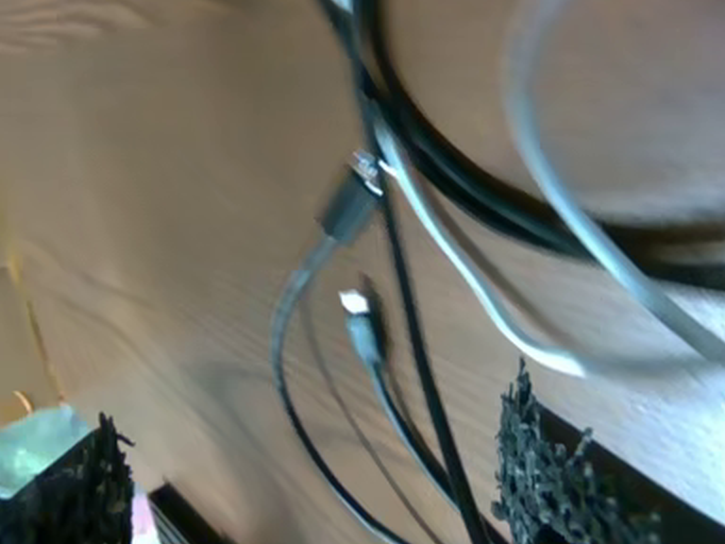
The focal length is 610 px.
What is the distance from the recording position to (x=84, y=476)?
0.082 m

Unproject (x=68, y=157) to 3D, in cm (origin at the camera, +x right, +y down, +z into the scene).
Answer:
(-22.7, -8.8, 44.7)

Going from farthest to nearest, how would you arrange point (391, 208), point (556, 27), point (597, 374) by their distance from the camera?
point (391, 208) > point (597, 374) > point (556, 27)

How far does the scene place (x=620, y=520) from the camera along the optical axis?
69mm

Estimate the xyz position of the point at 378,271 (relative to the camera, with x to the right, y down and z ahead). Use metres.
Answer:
(0.005, -0.001, 0.227)

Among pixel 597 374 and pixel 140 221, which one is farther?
pixel 140 221

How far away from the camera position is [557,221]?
0.167 metres

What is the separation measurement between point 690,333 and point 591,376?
0.031 m

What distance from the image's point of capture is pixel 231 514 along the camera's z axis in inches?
17.23

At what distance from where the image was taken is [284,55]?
0.222m

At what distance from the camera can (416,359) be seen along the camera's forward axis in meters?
0.229

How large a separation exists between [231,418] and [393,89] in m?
0.255

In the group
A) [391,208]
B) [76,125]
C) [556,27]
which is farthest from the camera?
[76,125]

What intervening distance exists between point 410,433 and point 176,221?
0.590 ft

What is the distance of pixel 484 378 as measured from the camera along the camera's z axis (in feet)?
0.681

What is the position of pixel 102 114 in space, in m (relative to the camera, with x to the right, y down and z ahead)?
(-0.164, -0.100, 0.367)

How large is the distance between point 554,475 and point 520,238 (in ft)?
0.334

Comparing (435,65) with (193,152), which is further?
(193,152)

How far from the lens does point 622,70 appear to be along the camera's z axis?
0.142 meters

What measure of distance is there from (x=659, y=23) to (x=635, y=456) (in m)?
0.111

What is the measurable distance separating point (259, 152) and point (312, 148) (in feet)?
0.119

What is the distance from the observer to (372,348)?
0.241 metres

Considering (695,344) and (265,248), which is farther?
(265,248)
